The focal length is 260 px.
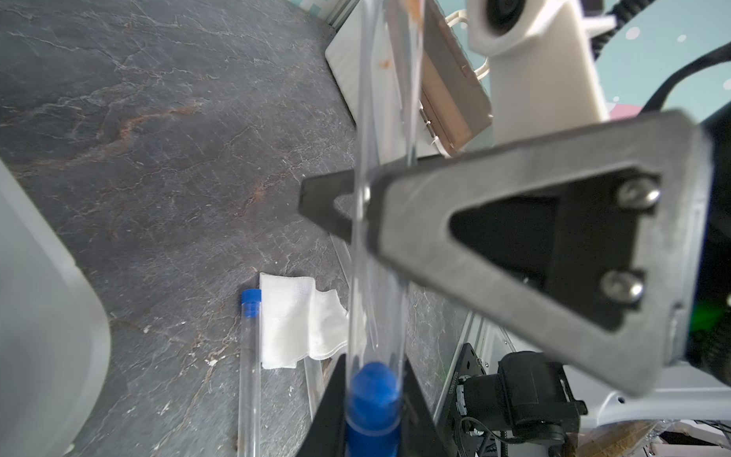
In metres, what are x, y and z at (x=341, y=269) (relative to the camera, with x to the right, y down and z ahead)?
(-0.030, 0.047, 0.332)

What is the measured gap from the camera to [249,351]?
0.211 m

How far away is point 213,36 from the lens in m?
0.326

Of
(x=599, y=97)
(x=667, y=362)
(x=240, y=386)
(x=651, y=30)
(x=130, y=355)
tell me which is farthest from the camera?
(x=651, y=30)

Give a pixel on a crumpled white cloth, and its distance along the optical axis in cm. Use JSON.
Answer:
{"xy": [302, 321], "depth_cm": 24.7}

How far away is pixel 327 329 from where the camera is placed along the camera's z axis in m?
0.267

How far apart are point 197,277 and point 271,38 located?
1.265ft

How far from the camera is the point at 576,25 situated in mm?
95

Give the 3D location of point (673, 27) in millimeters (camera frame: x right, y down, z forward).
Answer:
(486, -296, 396)

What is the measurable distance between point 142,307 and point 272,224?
0.412 feet

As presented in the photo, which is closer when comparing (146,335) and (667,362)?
(667,362)

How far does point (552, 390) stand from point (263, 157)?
42.8 cm

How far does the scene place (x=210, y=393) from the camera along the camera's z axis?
18.9 centimetres

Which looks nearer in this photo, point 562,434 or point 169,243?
point 169,243

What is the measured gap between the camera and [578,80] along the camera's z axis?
98 millimetres

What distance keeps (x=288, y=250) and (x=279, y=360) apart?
0.103 meters

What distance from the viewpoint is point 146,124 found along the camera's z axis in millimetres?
227

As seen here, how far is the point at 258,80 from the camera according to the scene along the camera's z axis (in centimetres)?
35.5
